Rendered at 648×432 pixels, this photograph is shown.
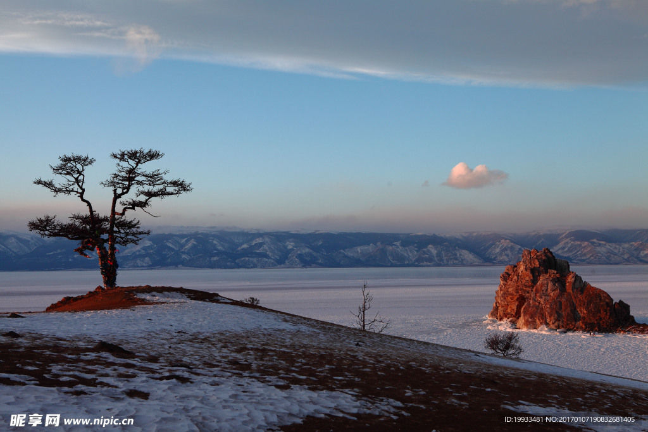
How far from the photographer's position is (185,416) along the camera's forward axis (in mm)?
9109

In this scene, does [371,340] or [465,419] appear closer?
[465,419]

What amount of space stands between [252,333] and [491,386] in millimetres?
9455

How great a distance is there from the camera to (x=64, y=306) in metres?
27.8

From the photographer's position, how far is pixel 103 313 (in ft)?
67.7

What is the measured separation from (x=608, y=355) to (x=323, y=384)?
48.4m

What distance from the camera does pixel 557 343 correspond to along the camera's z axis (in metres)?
56.3

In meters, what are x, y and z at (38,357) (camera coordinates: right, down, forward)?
(-7.24, 3.59, 11.87)

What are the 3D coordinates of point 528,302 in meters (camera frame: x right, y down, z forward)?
(31.11, 13.08, 71.19)

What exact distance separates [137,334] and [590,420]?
1411cm

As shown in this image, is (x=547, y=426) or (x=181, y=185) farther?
(x=181, y=185)

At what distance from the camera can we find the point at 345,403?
11.4 meters

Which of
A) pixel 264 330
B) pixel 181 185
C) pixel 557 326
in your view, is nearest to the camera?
pixel 264 330

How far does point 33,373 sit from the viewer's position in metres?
10.5

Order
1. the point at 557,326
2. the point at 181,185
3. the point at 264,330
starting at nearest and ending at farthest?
the point at 264,330 < the point at 181,185 < the point at 557,326

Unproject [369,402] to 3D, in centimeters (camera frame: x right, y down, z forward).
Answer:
(115, 468, 1173)

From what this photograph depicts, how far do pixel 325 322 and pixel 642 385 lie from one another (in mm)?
16151

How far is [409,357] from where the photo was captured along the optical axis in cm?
1938

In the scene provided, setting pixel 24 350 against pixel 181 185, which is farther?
pixel 181 185

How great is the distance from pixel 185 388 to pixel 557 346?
54.5 meters

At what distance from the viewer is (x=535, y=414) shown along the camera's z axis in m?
12.5

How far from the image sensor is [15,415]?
8.09 m

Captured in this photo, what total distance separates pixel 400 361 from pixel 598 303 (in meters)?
58.5
